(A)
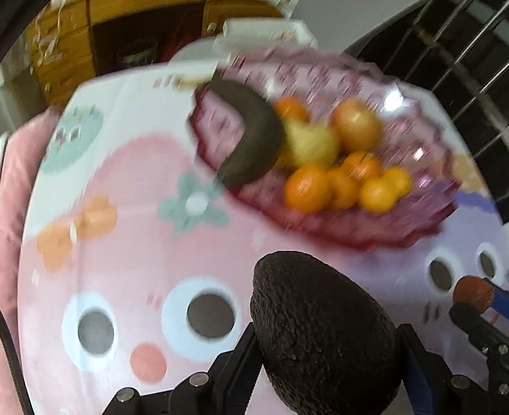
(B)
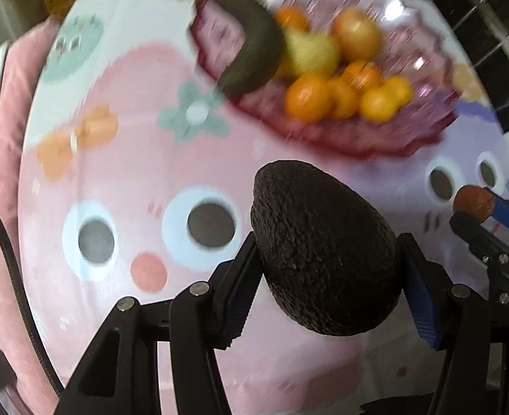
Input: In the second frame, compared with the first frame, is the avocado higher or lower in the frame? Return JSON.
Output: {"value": "higher"}
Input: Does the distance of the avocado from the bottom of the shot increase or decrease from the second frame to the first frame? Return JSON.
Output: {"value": "decrease"}
